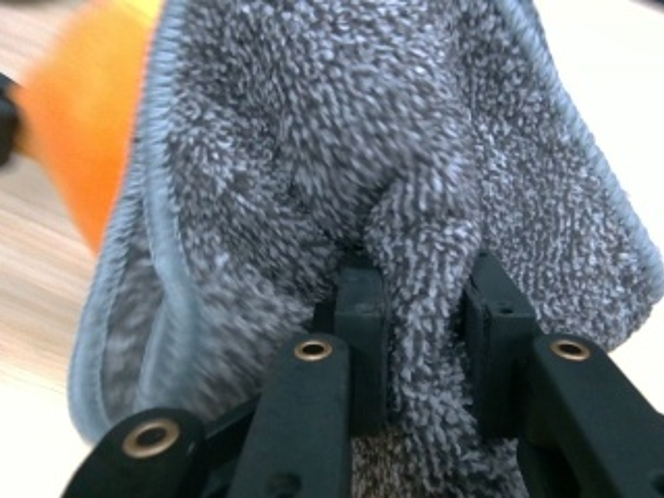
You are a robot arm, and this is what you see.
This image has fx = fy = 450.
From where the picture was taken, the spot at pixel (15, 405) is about 15.8 centimetres away.
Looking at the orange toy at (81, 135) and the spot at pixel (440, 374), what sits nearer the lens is the spot at pixel (440, 374).
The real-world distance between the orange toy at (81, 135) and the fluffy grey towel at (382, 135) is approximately 6.6 centimetres.
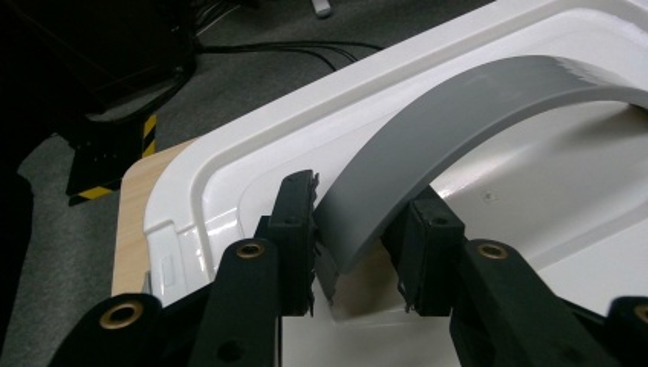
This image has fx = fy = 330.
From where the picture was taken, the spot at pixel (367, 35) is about 137.2 centimetres away.
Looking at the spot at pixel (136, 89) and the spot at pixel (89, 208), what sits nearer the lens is the spot at pixel (89, 208).
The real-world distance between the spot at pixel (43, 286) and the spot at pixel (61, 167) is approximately 53.2 centimetres.
